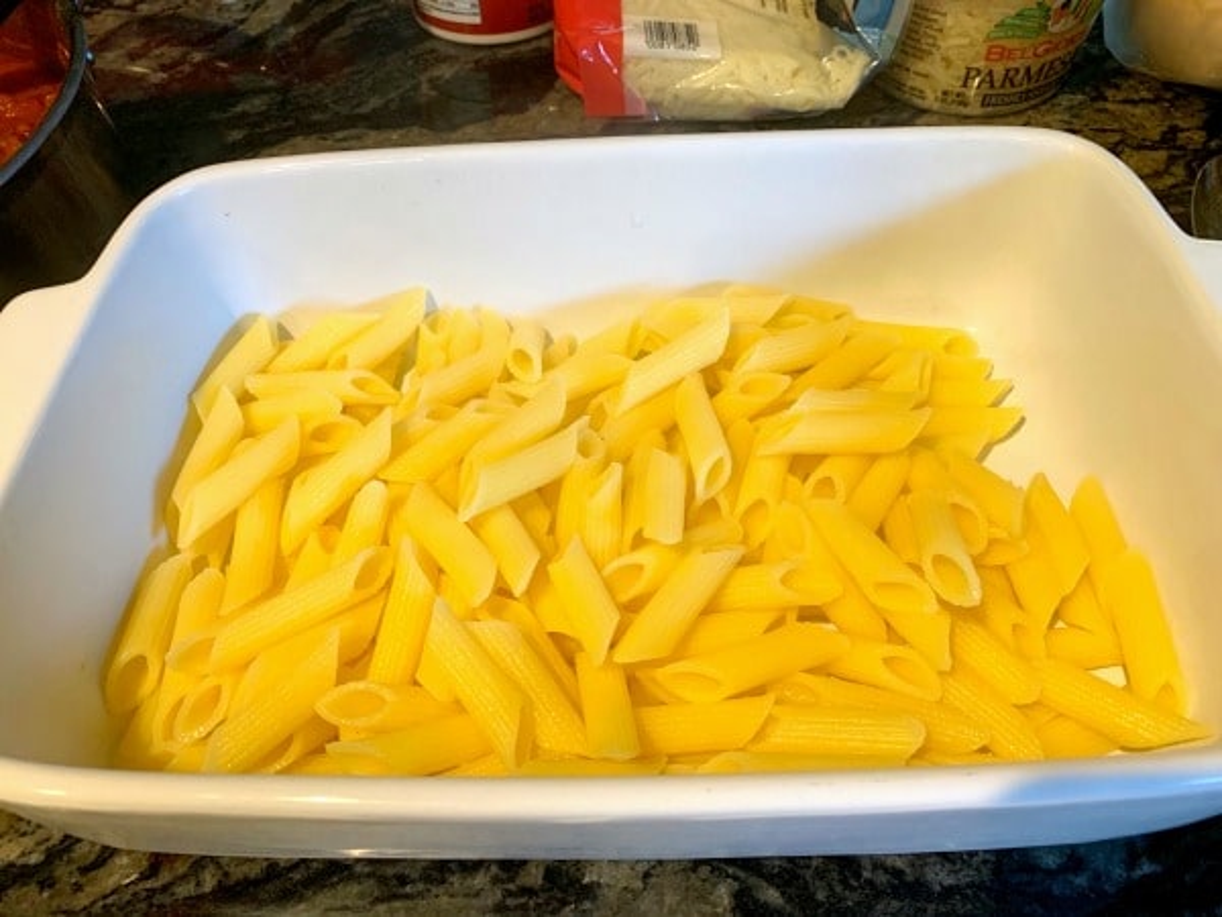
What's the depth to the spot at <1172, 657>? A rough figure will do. From the viewpoint of this photo, the spot at <1172, 657> is 49 centimeters away.
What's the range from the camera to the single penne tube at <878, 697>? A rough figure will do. From the lens, the single penne tube at <878, 697> is about 48 centimeters away.
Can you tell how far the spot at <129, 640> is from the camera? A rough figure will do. Judging by eye, the spot at <129, 640> is 50 centimeters from the camera.
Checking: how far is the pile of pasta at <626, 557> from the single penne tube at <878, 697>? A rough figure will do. Measured point to point, the pile of pasta at <626, 557> and the single penne tube at <878, 697> are 8 centimeters apart.
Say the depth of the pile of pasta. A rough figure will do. In camera coordinates, the pile of pasta has a depth of 50 centimeters.
